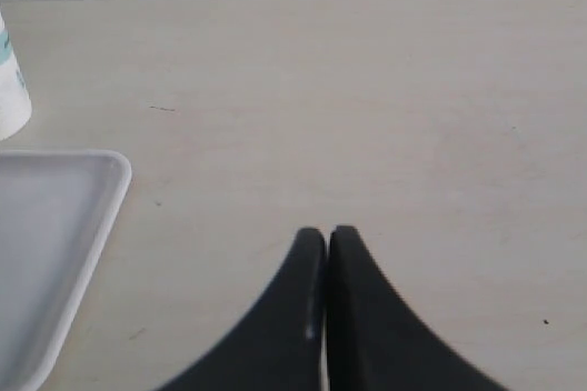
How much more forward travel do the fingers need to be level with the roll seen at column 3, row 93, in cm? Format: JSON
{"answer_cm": 29.6}

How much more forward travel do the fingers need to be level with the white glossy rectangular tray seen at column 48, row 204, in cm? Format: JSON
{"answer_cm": 22.0}

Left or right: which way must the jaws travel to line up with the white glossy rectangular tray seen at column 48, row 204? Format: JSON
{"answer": "left"}

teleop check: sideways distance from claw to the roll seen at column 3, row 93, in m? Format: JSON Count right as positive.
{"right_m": -0.241}

